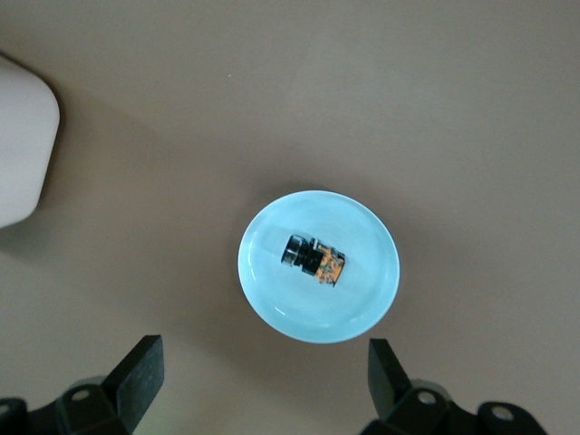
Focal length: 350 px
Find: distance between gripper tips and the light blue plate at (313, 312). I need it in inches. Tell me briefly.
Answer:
11 in from the fingertips.
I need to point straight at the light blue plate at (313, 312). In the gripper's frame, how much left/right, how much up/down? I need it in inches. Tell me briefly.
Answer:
You'd move 2 in right and 3 in down.
